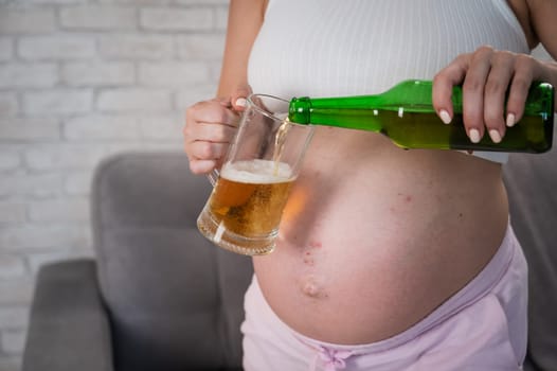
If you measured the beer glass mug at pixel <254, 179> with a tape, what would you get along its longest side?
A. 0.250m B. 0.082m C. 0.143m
C.
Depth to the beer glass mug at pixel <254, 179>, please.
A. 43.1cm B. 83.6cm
B.
